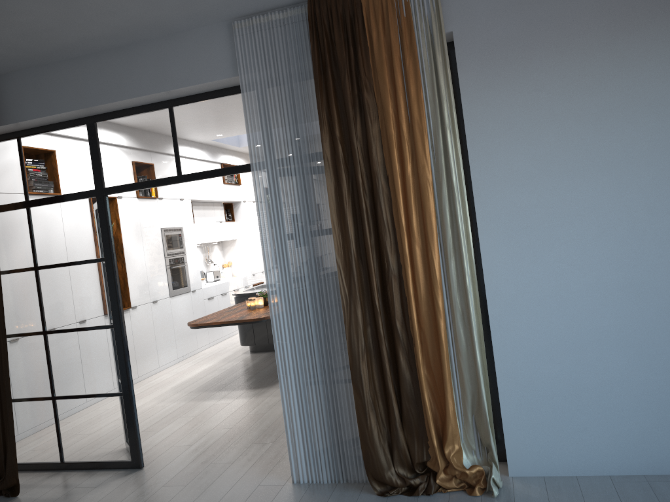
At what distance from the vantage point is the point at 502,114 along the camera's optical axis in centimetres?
342

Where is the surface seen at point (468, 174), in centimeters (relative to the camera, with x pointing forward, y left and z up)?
(369, -85, 39)

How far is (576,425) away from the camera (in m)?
3.39

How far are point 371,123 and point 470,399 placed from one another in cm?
176

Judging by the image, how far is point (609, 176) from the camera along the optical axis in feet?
10.8

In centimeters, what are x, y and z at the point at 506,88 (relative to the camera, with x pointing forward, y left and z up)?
(340, -101, 87)

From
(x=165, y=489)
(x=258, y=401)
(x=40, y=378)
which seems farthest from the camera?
(x=258, y=401)

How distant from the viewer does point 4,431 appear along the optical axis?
14.0 feet

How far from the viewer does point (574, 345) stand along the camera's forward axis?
11.1ft

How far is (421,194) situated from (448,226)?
247 millimetres

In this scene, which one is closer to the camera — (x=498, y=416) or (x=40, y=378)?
(x=498, y=416)

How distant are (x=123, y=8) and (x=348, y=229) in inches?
73.5

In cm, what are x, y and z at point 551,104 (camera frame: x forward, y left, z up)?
(334, -125, 76)

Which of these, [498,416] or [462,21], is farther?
[498,416]

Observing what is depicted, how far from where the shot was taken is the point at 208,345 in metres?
9.27

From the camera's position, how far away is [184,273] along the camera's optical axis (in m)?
8.48

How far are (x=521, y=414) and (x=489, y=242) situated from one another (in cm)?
104

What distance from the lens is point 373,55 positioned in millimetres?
3543

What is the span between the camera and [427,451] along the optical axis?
3458mm

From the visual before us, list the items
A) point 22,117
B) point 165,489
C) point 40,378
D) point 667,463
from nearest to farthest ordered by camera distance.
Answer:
1. point 667,463
2. point 165,489
3. point 22,117
4. point 40,378

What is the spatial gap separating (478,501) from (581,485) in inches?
23.6

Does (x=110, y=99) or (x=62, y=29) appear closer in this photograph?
(x=62, y=29)

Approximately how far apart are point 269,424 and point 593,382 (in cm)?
279
